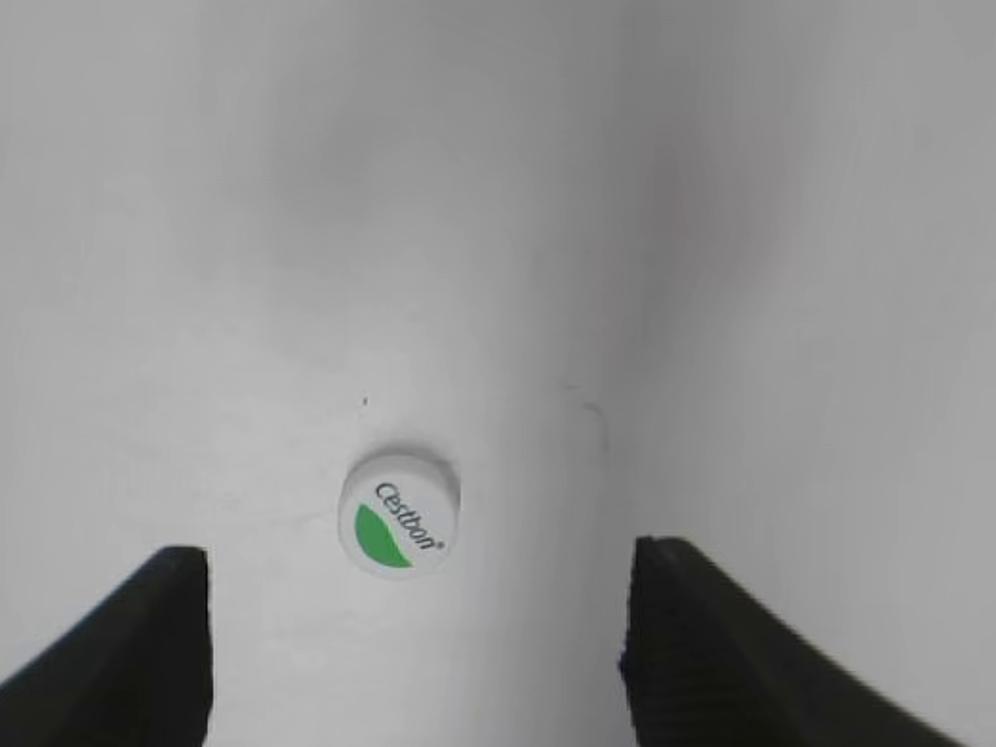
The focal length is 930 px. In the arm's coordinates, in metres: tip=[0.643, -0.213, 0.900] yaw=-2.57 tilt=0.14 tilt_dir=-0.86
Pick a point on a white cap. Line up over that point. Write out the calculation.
White cap: at (398, 513)
Where the gripper would land: (426, 384)
Gap right in the picture ≈ -0.007 m
Gap up in the picture ≈ -0.029 m
Picture right, in the arm's axes = (cos(yaw), sin(yaw)) = (cos(-2.57), sin(-2.57)) = (-0.841, -0.541)
Picture up, in the arm's axes = (-sin(yaw), cos(yaw)) = (0.541, -0.841)
Move = gap right · picture right + gap up · picture up = -0.007 · (-0.841, -0.541) + (-0.029) · (0.541, -0.841) = (-0.010, 0.028) m
Target = tip + move = (0.643, -0.213) + (-0.010, 0.028) = (0.633, -0.185) m
Distance to move = √((-0.010)² + 0.028²) = 0.030 m
Already lined up (within 0.02 m)? 0.030 ≥ 0.02, so no
